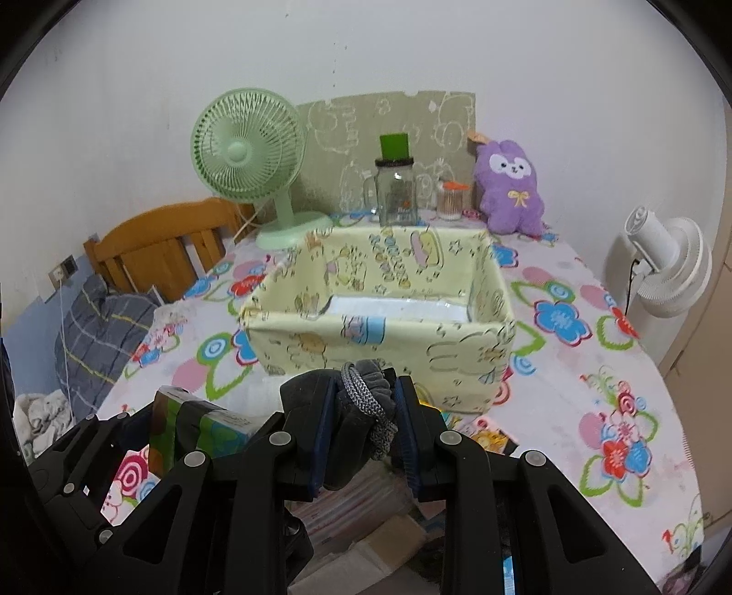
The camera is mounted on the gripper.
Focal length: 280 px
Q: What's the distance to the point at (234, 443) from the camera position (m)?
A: Somewhere near 0.10 metres.
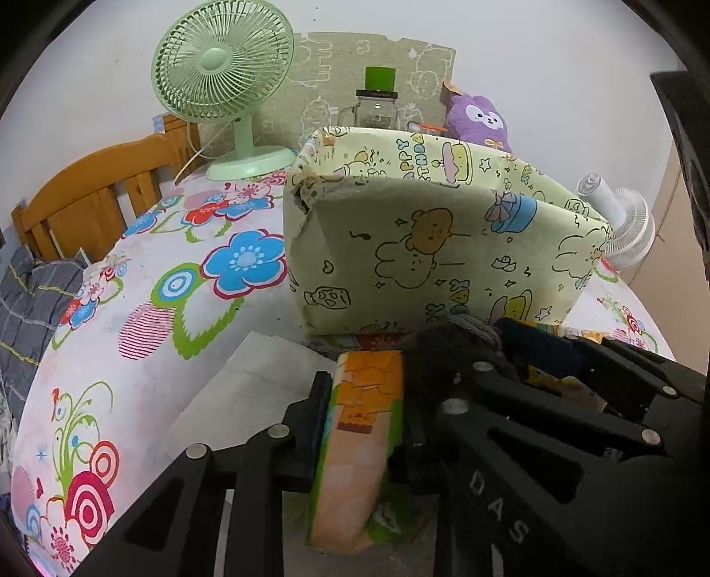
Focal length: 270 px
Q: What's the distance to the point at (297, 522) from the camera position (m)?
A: Somewhere near 0.09 metres.
